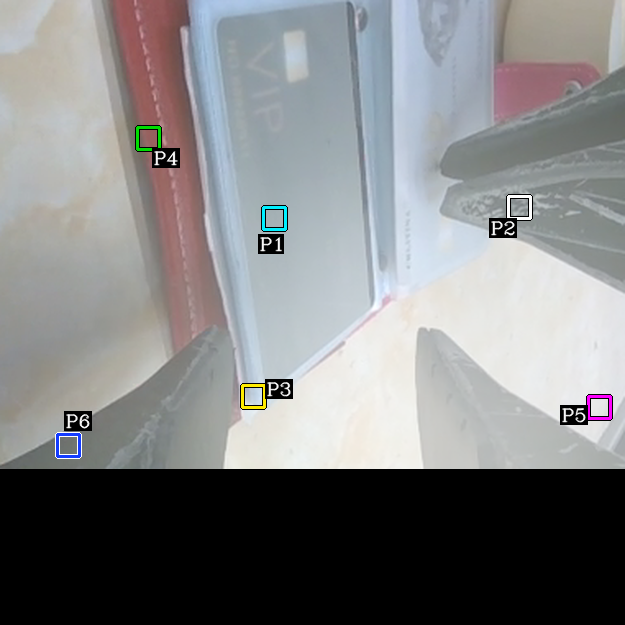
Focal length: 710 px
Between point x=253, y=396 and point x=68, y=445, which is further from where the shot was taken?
point x=253, y=396

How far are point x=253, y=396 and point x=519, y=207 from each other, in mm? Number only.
92

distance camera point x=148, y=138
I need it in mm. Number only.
140

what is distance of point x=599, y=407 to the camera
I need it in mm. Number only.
486

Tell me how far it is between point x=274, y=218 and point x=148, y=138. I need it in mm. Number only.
36

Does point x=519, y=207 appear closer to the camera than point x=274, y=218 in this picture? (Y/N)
N

